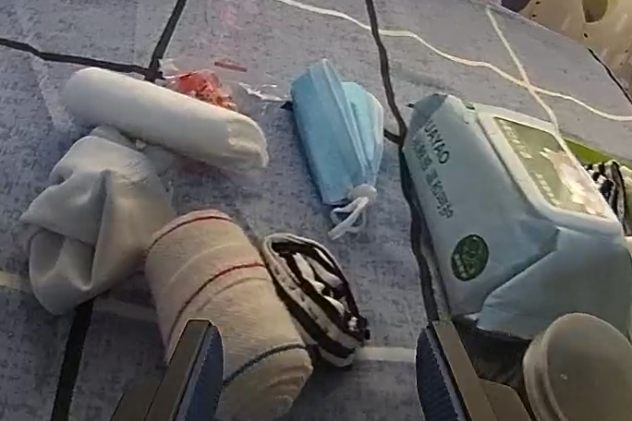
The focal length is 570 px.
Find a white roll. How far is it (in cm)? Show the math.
Position in the image: (164, 118)
Edges: (158, 147), (175, 90)
Span in pixels = sqrt((175 - 158)^2 + (147 - 90)^2) = 59 px
Actual span: about 2.6 cm
Distance = focal length * actual span / span in pixels = 570 * 2.6 / 59 = 25.1 cm
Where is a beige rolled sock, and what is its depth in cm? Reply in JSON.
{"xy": [230, 311], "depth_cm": 18.9}
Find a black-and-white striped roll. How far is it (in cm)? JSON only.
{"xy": [315, 298], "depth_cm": 22.1}
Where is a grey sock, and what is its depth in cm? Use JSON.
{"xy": [92, 223], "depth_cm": 20.3}
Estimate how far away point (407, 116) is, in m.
0.39
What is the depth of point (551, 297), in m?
0.25
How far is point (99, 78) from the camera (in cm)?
25.6
